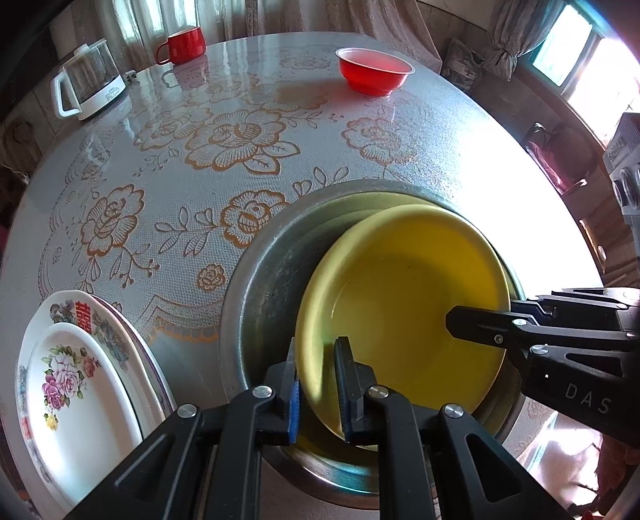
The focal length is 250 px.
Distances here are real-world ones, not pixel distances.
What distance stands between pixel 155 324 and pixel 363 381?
0.15 m

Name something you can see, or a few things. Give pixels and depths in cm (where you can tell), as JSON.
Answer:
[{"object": "basin", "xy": [256, 288], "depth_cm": 11.1}, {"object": "tabletop", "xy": [532, 208]}]

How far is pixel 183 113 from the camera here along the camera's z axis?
0.794 feet

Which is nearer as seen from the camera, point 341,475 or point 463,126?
point 341,475

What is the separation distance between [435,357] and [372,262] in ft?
0.22

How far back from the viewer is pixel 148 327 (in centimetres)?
14.5

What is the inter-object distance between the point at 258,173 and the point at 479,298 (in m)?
0.20

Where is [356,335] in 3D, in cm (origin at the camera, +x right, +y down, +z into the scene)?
(2.0, 3.0, 12.8)

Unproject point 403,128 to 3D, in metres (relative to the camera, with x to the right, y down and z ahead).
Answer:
(0.106, -0.187, 0.248)

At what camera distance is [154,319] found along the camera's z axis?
0.15 meters

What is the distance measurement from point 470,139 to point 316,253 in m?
0.32

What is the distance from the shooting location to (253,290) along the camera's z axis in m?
0.11

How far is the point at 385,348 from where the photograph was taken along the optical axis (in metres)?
0.13

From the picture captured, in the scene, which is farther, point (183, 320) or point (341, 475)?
point (183, 320)

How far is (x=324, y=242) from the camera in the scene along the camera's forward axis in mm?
133

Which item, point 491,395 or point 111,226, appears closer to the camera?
point 491,395

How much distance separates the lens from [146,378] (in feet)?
0.32

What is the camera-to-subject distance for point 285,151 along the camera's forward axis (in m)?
0.21
